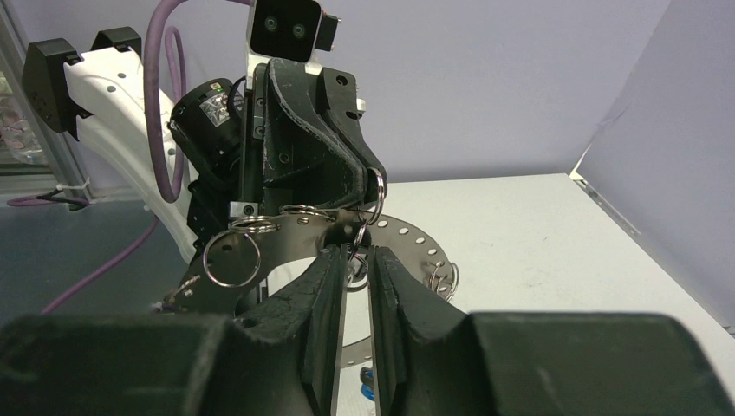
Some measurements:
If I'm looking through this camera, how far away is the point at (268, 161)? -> 0.206 m.
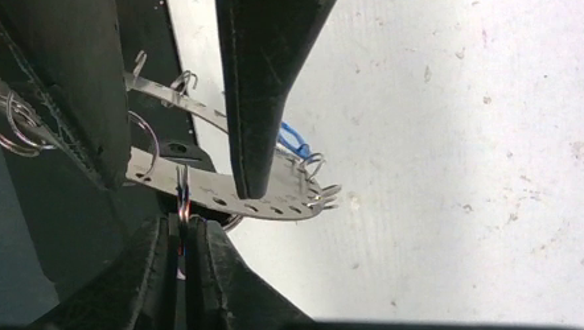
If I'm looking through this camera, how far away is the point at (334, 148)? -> 0.404 m.
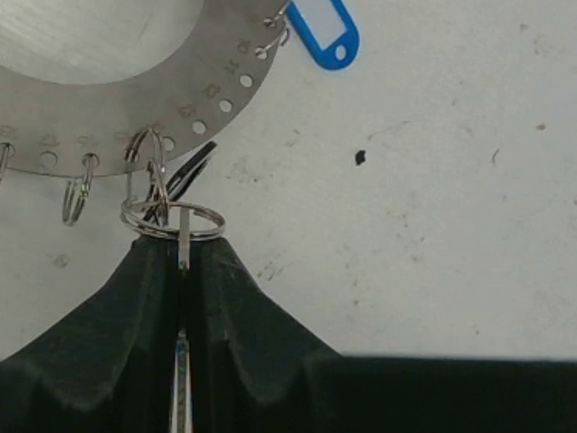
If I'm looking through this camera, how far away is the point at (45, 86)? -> 0.206 m.
